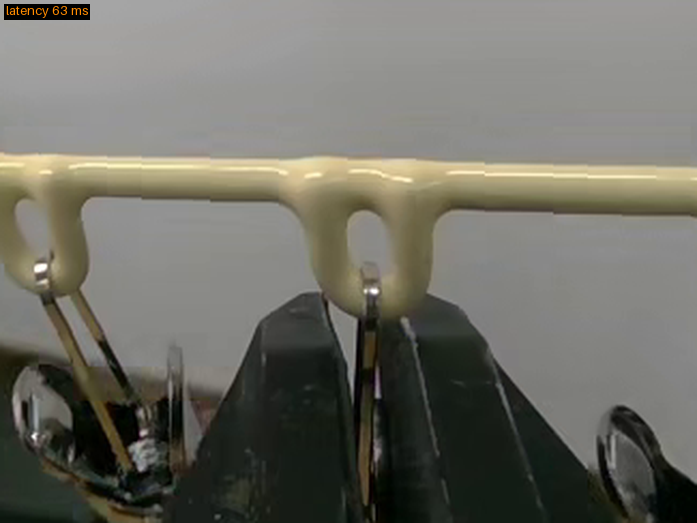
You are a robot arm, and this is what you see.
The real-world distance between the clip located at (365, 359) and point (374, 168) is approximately 0.8 in.
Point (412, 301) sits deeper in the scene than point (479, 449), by 0.9 in.
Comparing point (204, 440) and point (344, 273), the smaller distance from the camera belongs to point (204, 440).
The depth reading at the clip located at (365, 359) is 3.6 in.
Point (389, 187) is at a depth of 3.6 in.
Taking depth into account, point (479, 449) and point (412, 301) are 1.0 in apart.
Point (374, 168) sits 3.7 in from the camera.
